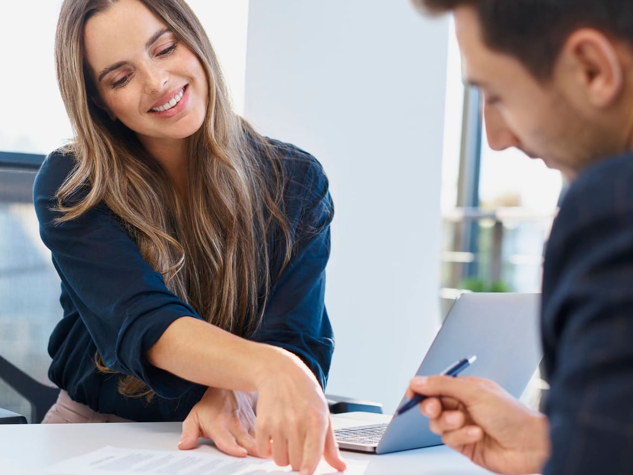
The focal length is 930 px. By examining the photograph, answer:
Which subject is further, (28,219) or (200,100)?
(28,219)

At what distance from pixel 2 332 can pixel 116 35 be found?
2.35ft

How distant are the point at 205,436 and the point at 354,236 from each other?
166cm

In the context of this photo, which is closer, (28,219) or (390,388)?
(28,219)

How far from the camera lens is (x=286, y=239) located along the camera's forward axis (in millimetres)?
1689

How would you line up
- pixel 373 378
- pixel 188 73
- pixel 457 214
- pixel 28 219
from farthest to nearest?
pixel 457 214
pixel 373 378
pixel 28 219
pixel 188 73

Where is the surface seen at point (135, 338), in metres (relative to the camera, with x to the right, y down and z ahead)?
(-0.27, 0.15, 1.38)

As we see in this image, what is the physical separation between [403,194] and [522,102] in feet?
7.40

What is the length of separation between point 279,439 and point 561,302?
24.4 inches

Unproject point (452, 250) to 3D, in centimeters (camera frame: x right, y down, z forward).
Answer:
(68, 6, 466)

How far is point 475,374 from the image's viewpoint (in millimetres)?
1292

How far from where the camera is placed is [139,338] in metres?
1.38

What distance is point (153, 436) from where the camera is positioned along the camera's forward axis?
4.49ft

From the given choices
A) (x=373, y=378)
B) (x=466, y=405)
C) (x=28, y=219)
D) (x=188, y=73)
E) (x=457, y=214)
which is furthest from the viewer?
(x=457, y=214)

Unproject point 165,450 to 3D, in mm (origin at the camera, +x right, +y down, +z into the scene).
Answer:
(-206, 290, 1271)

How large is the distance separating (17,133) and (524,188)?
2259 millimetres

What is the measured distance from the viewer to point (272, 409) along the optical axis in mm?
1180

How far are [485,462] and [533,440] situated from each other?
2.8 inches

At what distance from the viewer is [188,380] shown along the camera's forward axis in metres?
1.39

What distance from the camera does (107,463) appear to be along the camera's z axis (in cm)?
116

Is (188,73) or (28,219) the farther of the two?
(28,219)

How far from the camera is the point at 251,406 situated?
146 cm

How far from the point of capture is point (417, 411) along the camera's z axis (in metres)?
1.25
